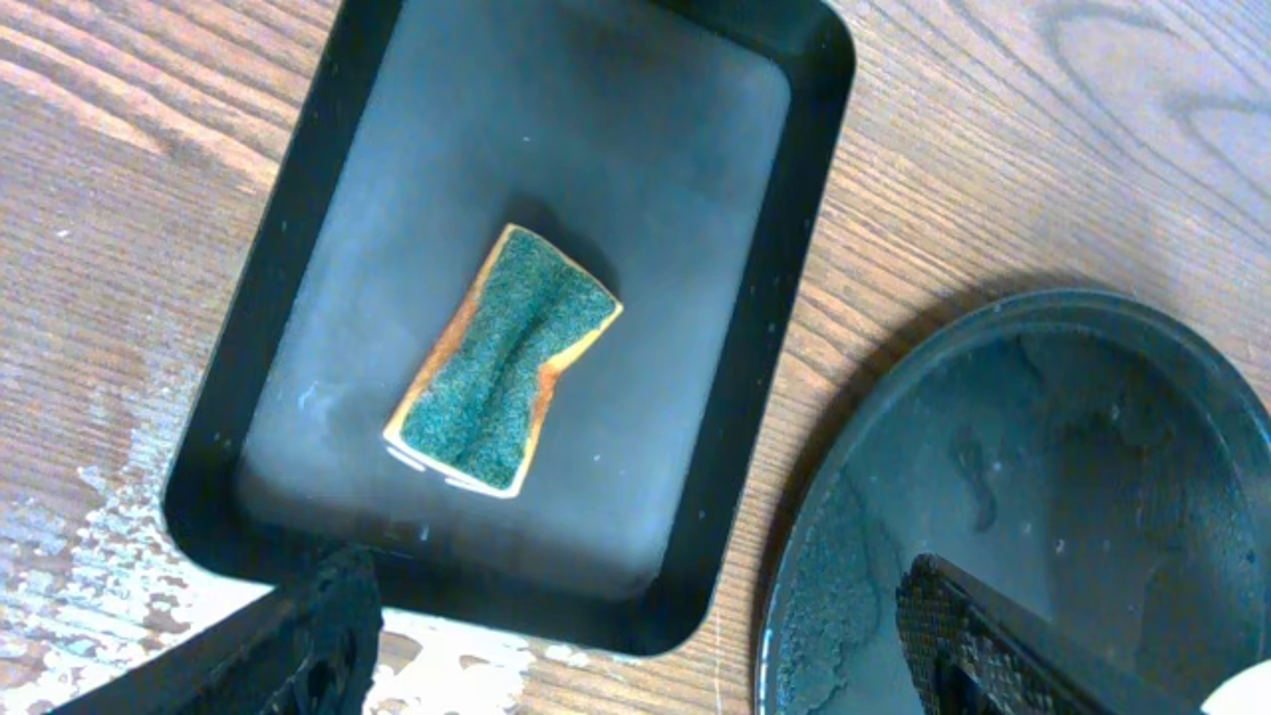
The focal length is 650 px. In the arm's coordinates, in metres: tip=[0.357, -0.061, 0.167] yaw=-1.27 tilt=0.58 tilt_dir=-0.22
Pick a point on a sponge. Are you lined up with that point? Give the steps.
Sponge: pixel (541, 308)
Going straight down, the gripper lands at: (512, 466)
Gap right in the picture ≈ 0.010 m
Gap up in the picture ≈ 0.058 m
Picture right, in the arm's axes = (cos(yaw), sin(yaw)) = (cos(-1.27), sin(-1.27)) = (0.296, -0.955)
Picture up, in the arm's axes = (-sin(yaw), cos(yaw)) = (0.955, 0.296)
Move = gap right × picture right + gap up × picture up = 0.010 × (0.296, -0.955) + 0.058 × (0.955, 0.296) = (0.058, 0.008) m
New position = tip + move = (0.357, -0.061) + (0.058, 0.008) = (0.415, -0.053) m
Length of the move = √(0.058² + 0.008²) = 0.059 m
Lined up (within 0.02 m)? 0.059 ≥ 0.02, so no
